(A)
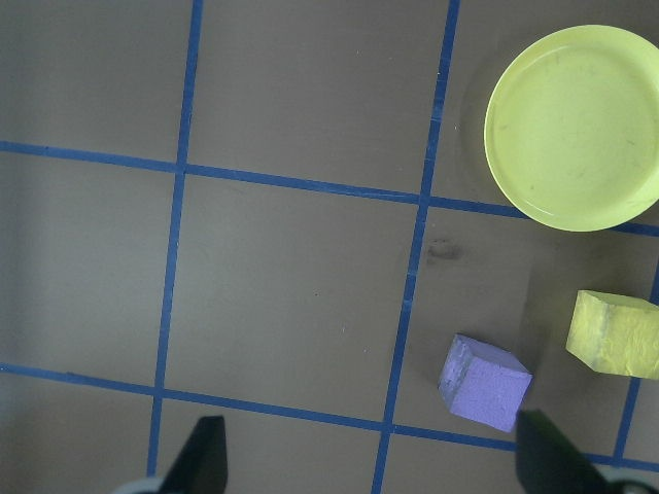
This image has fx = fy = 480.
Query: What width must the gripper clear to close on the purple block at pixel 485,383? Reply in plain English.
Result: Just about 8.1 centimeters.
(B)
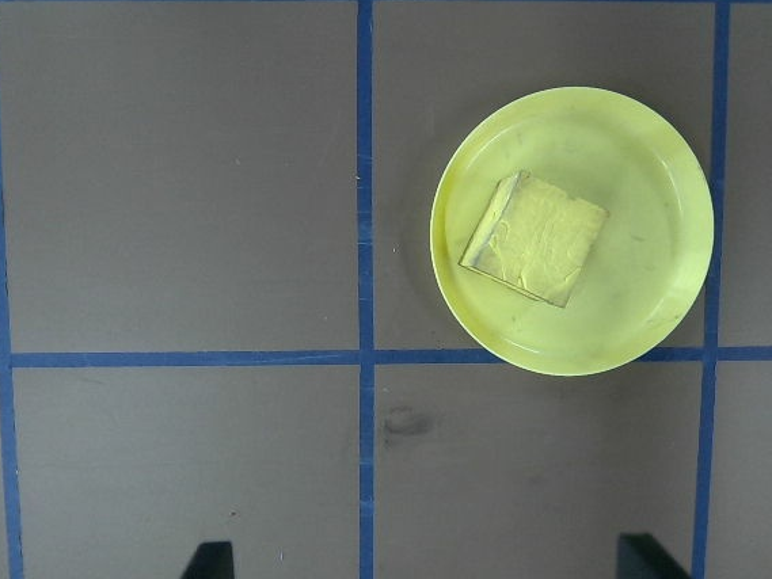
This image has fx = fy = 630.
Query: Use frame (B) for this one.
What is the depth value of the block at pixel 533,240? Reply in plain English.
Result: Close to 37.2 centimeters.
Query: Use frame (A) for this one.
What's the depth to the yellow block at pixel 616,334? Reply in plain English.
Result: It's about 41.2 centimeters away.
